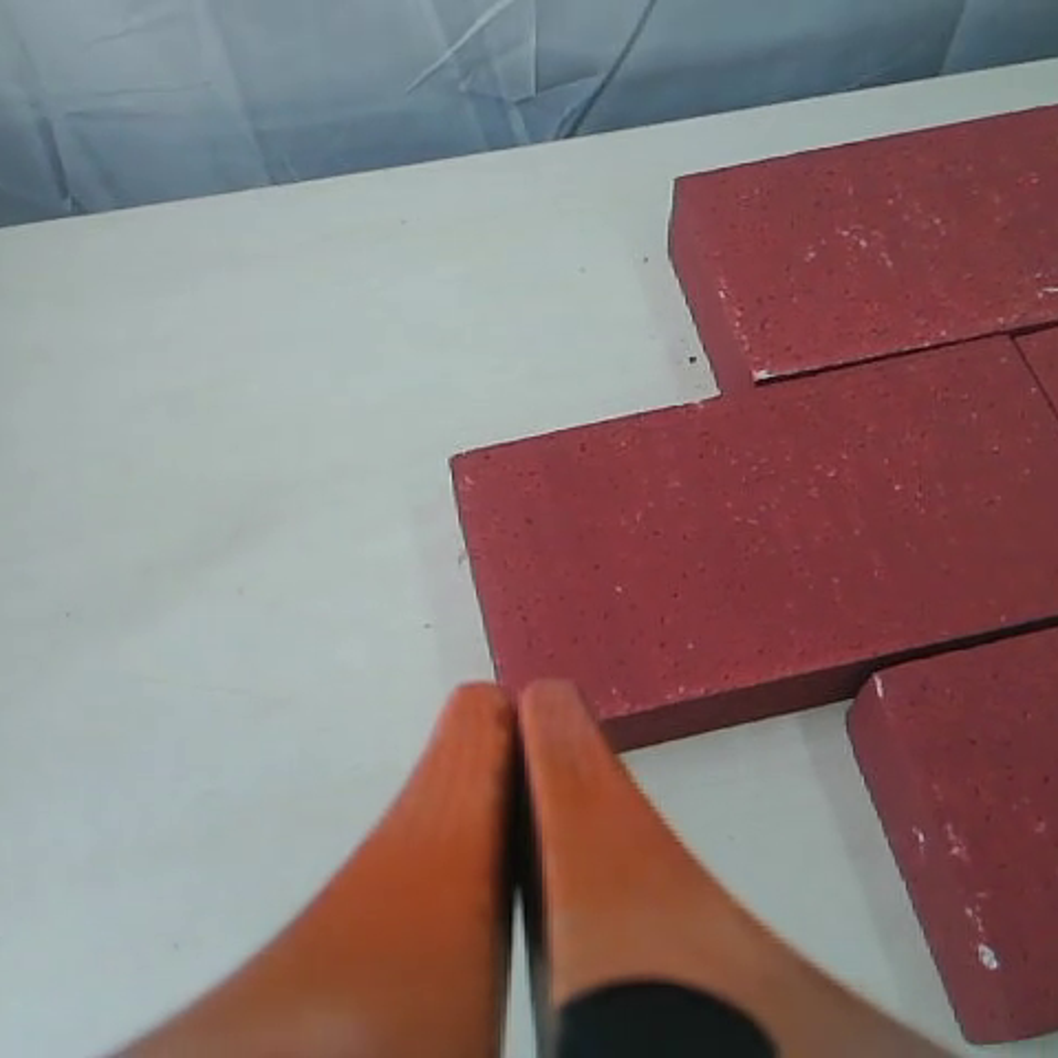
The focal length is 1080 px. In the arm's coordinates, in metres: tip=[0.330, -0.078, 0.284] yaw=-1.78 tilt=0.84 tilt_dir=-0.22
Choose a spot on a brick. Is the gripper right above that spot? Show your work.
Brick: pixel (1039, 765)
Where the gripper would land: (500, 962)
Offset right in the picture ≈ 0.178 m
Offset up in the picture ≈ 0.056 m
Picture right, in the arm's axes = (cos(yaw), sin(yaw)) = (cos(-1.78), sin(-1.78)) = (-0.208, -0.978)
Picture up, in the arm's axes = (-sin(yaw), cos(yaw)) = (0.978, -0.208)
Move = offset right × picture right + offset up × picture up = 0.178 × (-0.208, -0.978) + 0.056 × (0.978, -0.208) = (0.018, -0.186) m
New position = tip + move = (0.330, -0.078) + (0.018, -0.186) = (0.348, -0.264) m
Length of the move = √(0.018² + (-0.186)²) = 0.187 m
Lined up (within 0.02 m)? 0.187 ≥ 0.02, so no
